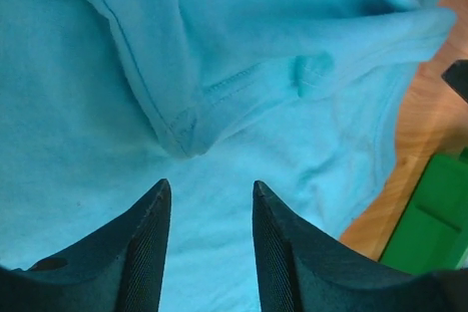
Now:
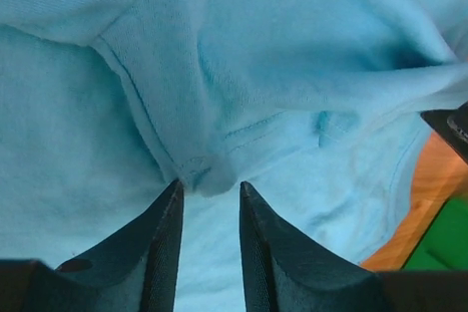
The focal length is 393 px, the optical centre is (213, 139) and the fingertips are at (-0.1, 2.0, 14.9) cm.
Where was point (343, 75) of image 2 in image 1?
[314, 22]
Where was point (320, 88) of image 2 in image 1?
[291, 32]
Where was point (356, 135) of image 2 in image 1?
[332, 80]
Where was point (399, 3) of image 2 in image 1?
out of view
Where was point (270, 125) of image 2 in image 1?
[250, 76]
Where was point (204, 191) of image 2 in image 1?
[195, 148]
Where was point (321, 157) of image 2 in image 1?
[303, 109]
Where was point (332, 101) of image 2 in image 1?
[304, 44]
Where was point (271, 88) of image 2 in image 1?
[245, 34]
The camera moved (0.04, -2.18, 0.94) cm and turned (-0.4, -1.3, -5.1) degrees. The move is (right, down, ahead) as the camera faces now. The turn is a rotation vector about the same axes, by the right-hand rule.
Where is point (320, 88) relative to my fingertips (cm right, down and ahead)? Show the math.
Same point in image 1: (291, 32)
Lens distortion: small
Without the rotation = (291, 32) rotated by (0.4, 1.3, 5.1) degrees = (310, 36)
Parallax in y = 36 − 88 = -52 px
Pixels from centre = 36 − 139 = -103 px
Depth = (focal length × move down − pixels from centre × move ahead) ÷ parallax = (393 × (-2.18) − (-103) × 0.94) ÷ (-52) = (-856.74 − (-96.82)) ÷ (-52) = -759.92 ÷ (-52) = 14.6 cm
Right of the camera = (x − centre x) × depth ÷ focal length = (320 − 213) × 14.6 ÷ 393 = 4.0 cm
Down from the camera = (y − centre y) × depth ÷ focal length = (88 − 139) × 14.6 ÷ 393 = -1.9 cm
Offset = (right, down, depth) − fingertips = (4.0, -1.9, 14.6) − (-0.1, 2.0, 14.9) = (4.1, -3.9, -0.3) cm
Is that point where the fingertips would close? no
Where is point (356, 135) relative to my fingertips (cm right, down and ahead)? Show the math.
Same point in image 1: (332, 80)
Lens distortion: small
Without the rotation = (332, 80) rotated by (0.4, 1.3, 5.1) degrees = (347, 88)
Parallax in y = 88 − 135 = -47 px
Pixels from centre = 88 − 139 = -51 px
Depth = (focal length × move down − pixels from centre × move ahead) ÷ parallax = (393 × (-2.18) − (-51) × 0.94) ÷ (-47) = (-856.74 − (-47.94)) ÷ (-47) = -808.8 ÷ (-47) = 17.2 cm
Right of the camera = (x − centre x) × depth ÷ focal length = (356 − 213) × 17.2 ÷ 393 = 6.3 cm
Down from the camera = (y − centre y) × depth ÷ focal length = (135 − 139) × 17.2 ÷ 393 = -0.2 cm
Offset = (right, down, depth) − fingertips = (6.3, -0.2, 17.2) − (-0.1, 2.0, 14.9) = (6.4, -2.2, 2.3) cm
Is that point where the fingertips would close? no
